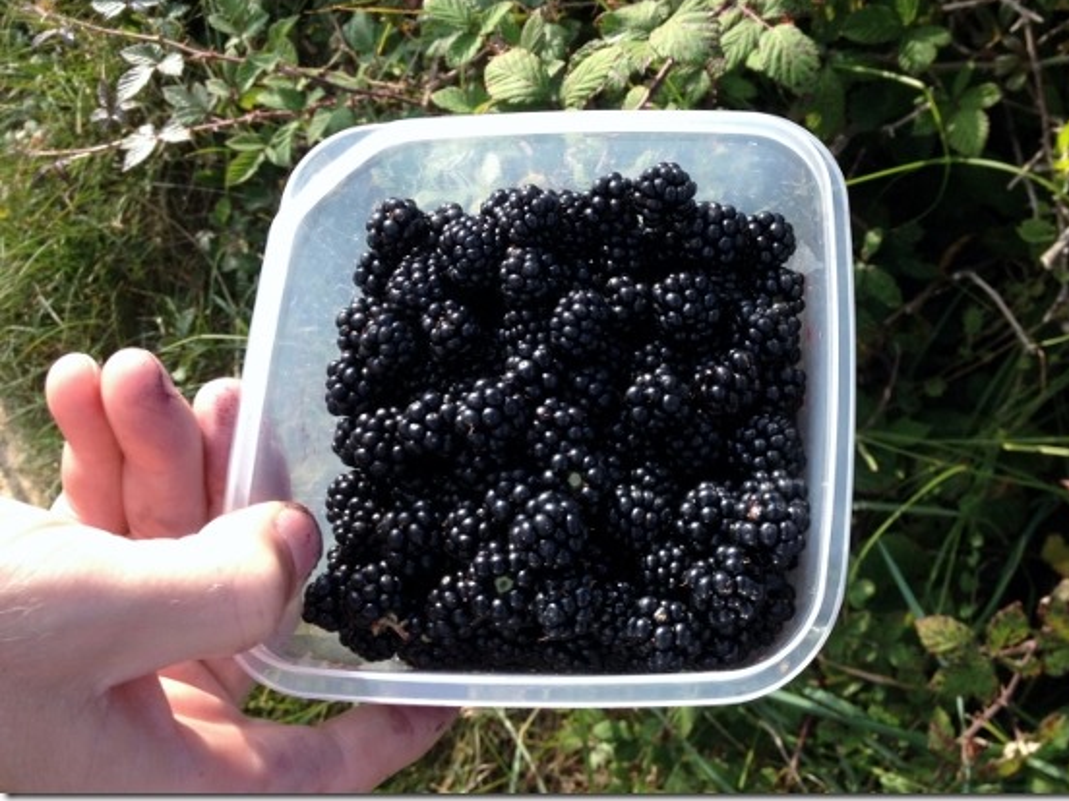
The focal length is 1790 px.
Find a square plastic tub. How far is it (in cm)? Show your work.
Position in the image: (471, 177)
Edges: (233, 467), (849, 252)
Span in the image = sqrt((849 - 233)**2 + (467 - 252)**2) = 652 px
Real span ~ 15.0 cm
Distance from the camera = focal length * real span / span in the image = 1790 * 15.0 / 652 = 41.2 cm
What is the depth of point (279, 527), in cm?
37.1
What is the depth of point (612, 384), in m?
0.392
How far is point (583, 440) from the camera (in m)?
0.382
